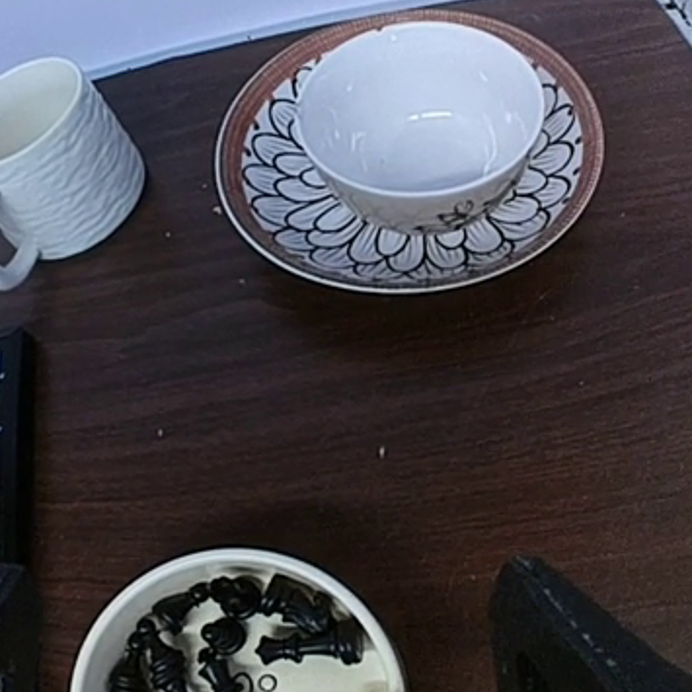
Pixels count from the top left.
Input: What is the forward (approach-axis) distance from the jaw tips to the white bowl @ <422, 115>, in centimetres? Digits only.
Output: 27.5
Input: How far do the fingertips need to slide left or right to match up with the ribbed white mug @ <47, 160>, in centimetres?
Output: left by 11.5
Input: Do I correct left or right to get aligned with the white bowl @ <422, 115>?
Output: right
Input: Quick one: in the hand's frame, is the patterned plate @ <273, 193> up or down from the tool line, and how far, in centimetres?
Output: down by 2.8
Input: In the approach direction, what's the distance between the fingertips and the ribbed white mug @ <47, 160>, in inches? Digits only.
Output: 10.7
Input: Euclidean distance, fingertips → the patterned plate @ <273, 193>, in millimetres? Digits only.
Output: 282
